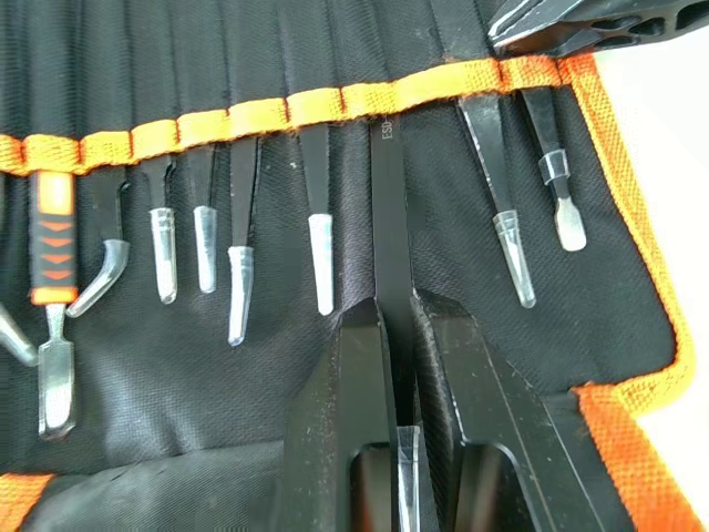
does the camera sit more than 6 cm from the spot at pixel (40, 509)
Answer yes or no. Yes
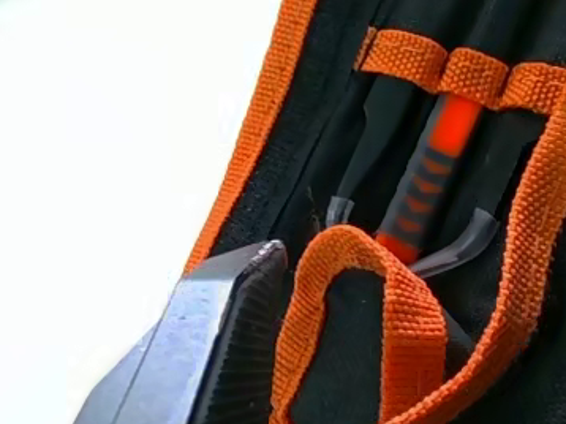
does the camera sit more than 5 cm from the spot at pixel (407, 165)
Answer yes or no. Yes
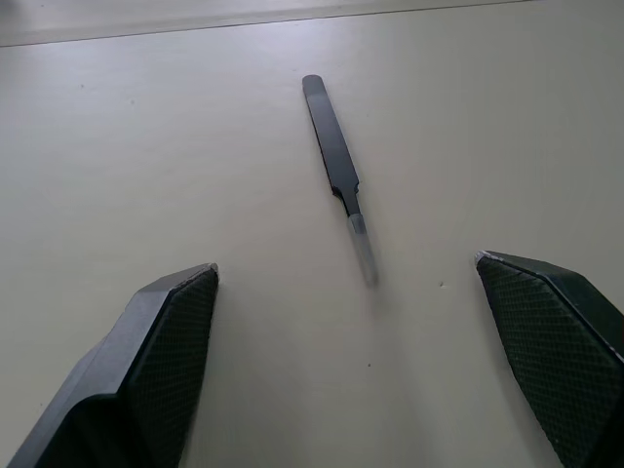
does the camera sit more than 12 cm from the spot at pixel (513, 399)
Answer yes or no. No
